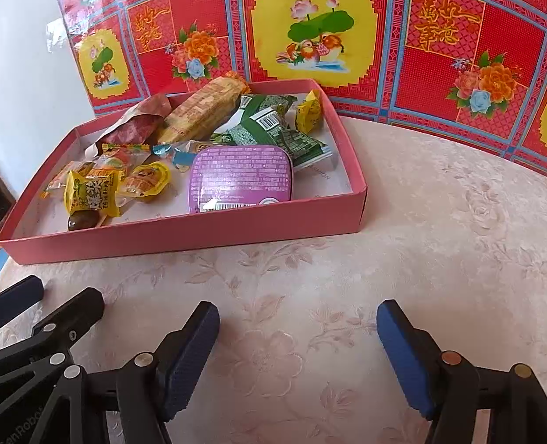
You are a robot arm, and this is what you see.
What's the distance to the spot at pixel (133, 187) from the camera position in centimeters? Use a full sentence.
Looking through the camera, the spot at pixel (133, 187) is about 16.4cm away.

Work out which of the spot at pixel (93, 82) and the spot at pixel (491, 93) is closer to the camera. Use a full sentence.
The spot at pixel (93, 82) and the spot at pixel (491, 93) differ in depth, and the closer of them is the spot at pixel (491, 93).

How far is the spot at pixel (491, 93) from the spot at pixel (133, 187) in centimeters? Use a full sentence.
As the crow flies, the spot at pixel (491, 93) to the spot at pixel (133, 187) is 30.6cm.

is the camera less than 4cm away from the spot at pixel (395, 438)
No

So is the spot at pixel (217, 82) further from the camera than 30cm, would you say?
No

What's the distance from my viewpoint to the spot at pixel (127, 367) in centimeters? Use a full sentence.
The image puts the spot at pixel (127, 367) at a depth of 6.6cm.

